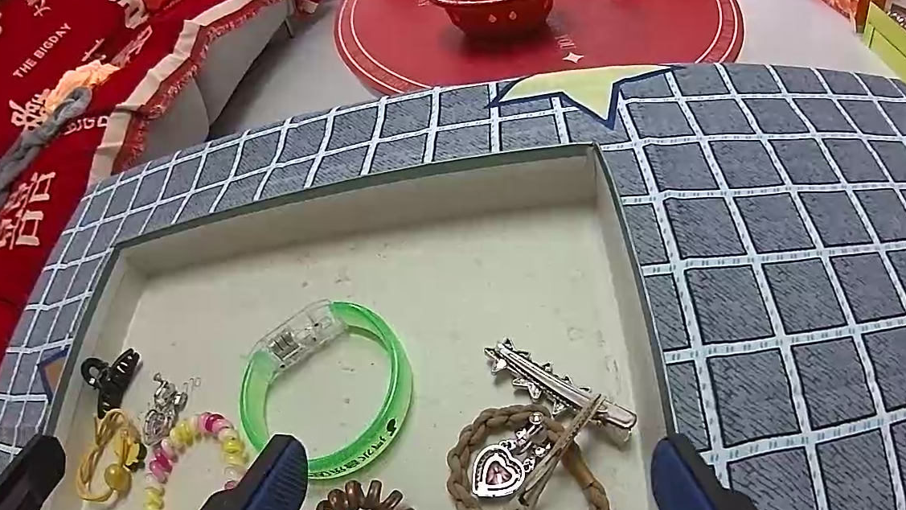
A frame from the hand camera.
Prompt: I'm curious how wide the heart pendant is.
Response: About 19 millimetres.

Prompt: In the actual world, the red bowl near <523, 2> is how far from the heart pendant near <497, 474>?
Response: About 548 millimetres.

